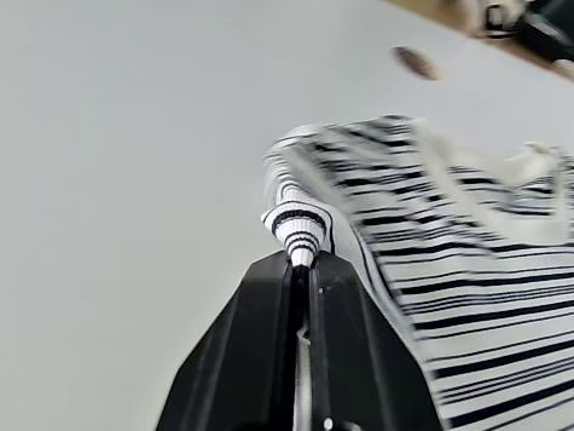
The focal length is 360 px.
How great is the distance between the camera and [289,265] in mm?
82

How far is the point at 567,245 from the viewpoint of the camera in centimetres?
21.6

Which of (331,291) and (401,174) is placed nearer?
(331,291)

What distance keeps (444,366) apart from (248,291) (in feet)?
0.341

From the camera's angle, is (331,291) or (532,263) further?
(532,263)

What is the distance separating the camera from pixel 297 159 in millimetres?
173

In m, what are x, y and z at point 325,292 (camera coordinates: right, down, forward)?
(0.007, 0.015, 0.069)

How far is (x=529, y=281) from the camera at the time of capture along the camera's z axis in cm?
18.3

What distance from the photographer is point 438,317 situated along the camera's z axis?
15.0 cm

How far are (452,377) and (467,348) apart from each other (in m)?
0.017

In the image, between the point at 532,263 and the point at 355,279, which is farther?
the point at 532,263

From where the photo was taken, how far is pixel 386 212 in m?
0.176

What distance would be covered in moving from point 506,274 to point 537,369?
0.049 metres

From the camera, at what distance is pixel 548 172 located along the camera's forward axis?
265mm

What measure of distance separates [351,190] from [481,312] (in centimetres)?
8.2

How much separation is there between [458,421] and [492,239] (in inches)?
4.21

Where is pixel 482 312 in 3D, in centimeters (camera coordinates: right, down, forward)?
(9.0, 4.4, 15.9)

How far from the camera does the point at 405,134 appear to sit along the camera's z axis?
217 mm

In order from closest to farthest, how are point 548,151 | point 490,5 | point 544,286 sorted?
point 544,286
point 548,151
point 490,5

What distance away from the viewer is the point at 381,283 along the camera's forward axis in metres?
0.151

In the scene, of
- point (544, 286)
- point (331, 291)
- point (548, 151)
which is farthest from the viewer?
point (548, 151)

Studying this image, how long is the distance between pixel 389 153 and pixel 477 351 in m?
0.110

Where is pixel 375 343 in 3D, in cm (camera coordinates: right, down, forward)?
(1.5, 2.1, 5.9)
